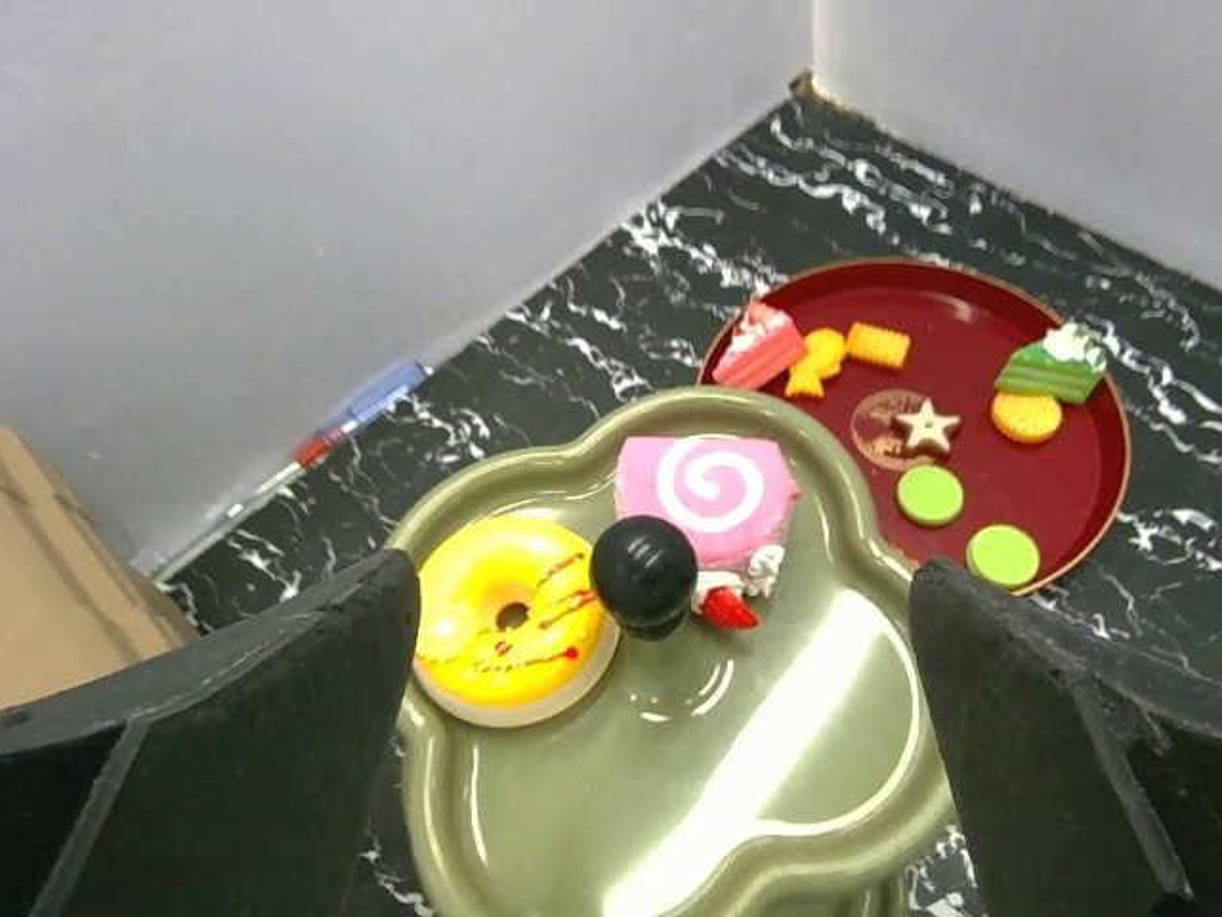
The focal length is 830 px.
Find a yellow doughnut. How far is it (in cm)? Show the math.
Pixel: (518, 629)
Edge pixels: (517, 518), (517, 725)
Apparent span = 725 - 518 = 207 px
Physical span ~ 6.4 cm
Depth = focal length * physical span / apparent span = 830 * 6.4 / 207 = 25.7 cm
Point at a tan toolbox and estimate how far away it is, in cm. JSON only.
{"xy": [18, 612], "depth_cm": 33.0}
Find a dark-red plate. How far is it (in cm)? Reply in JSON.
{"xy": [1045, 488], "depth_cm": 57.1}
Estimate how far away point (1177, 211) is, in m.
0.68
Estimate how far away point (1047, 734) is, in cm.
9.6
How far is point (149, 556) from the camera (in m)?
0.58
